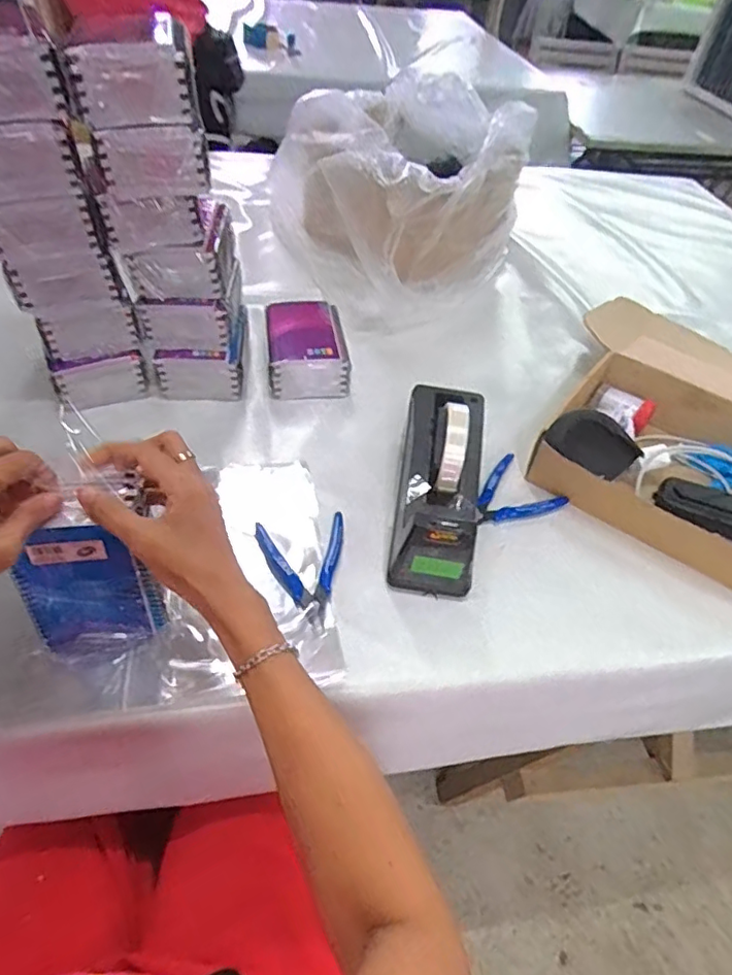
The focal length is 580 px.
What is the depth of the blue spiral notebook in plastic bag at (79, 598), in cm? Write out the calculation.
Opposite edges: (16, 587), (161, 588)
Actual size ≈ 10.7 cm
Size in pixels = √((161 − 16)² + (588 − 587)²) = 145 px
Distance = focal length × actual size ÷ size in pixels = 580 × 10.7 ÷ 145 = 42.8 cm
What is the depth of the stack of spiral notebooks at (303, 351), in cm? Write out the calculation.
Opposite edges: (307, 301), (307, 399)
Actual size ≈ 12.4 cm
Size in pixels = 399 − 301 = 98 px
Distance = focal length × actual size ÷ size in pixels = 580 × 12.4 ÷ 98 = 73.4 cm
